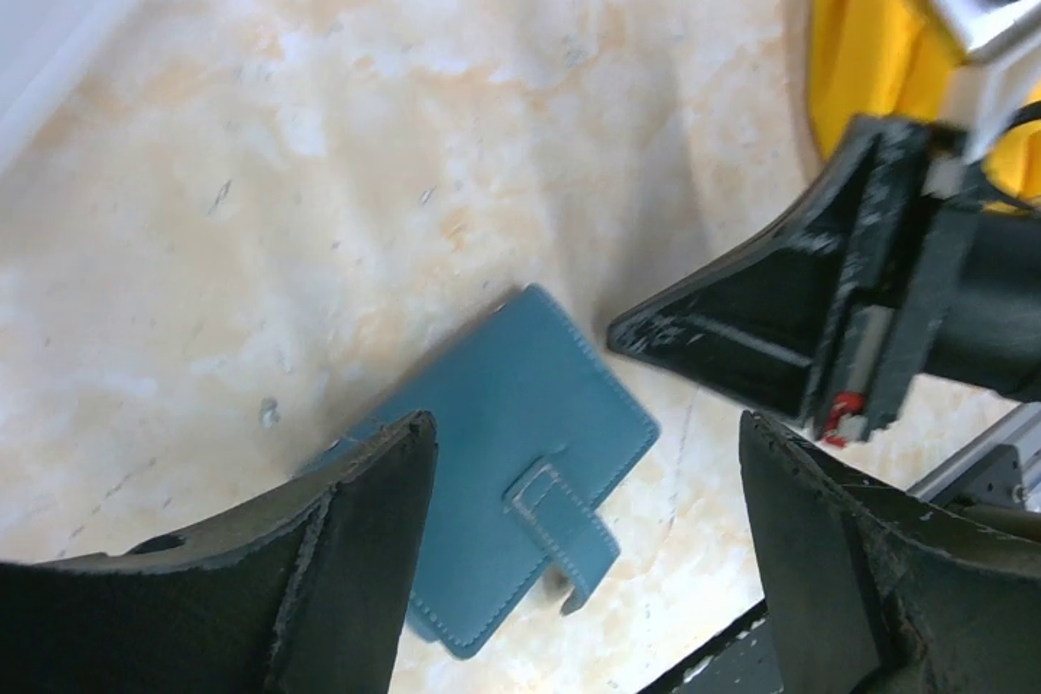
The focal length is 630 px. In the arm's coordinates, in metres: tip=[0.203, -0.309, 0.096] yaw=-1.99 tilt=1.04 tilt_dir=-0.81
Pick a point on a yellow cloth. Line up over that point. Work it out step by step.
Yellow cloth: at (884, 61)
Where the gripper would land: (479, 414)
Error right in the picture ≈ 0.195 m
Error up in the picture ≈ 0.165 m
Picture right, in the arm's axes = (cos(yaw), sin(yaw)) = (cos(-1.99), sin(-1.99)) = (-0.407, -0.913)
Picture up, in the arm's axes = (-sin(yaw), cos(yaw)) = (0.913, -0.407)
Move = error right × picture right + error up × picture up = 0.195 × (-0.407, -0.913) + 0.165 × (0.913, -0.407) = (0.071, -0.245) m
New position = tip + move = (0.203, -0.309) + (0.071, -0.245) = (0.274, -0.554) m
Length of the move = √(0.071² + (-0.245)²) = 0.255 m
Lined up already (within 0.02 m)? 0.255 ≥ 0.02, so no
